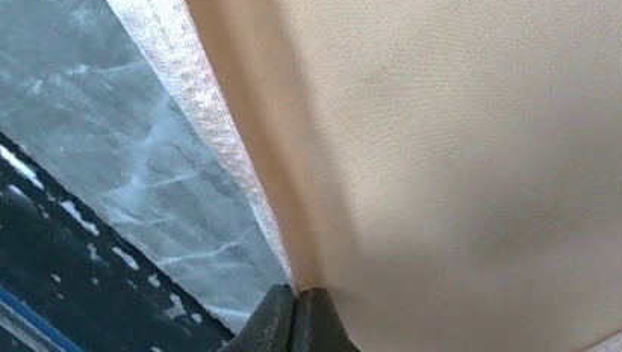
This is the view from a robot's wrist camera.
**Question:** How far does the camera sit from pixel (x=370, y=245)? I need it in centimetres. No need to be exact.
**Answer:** approximately 16 centimetres

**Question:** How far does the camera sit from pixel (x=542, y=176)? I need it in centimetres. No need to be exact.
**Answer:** approximately 14 centimetres

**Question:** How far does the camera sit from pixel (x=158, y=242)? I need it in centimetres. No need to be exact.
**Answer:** approximately 19 centimetres

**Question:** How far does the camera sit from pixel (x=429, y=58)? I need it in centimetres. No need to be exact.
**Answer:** approximately 13 centimetres

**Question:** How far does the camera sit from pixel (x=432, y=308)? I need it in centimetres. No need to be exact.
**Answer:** approximately 17 centimetres

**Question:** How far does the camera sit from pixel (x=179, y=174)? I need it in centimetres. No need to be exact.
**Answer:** approximately 17 centimetres

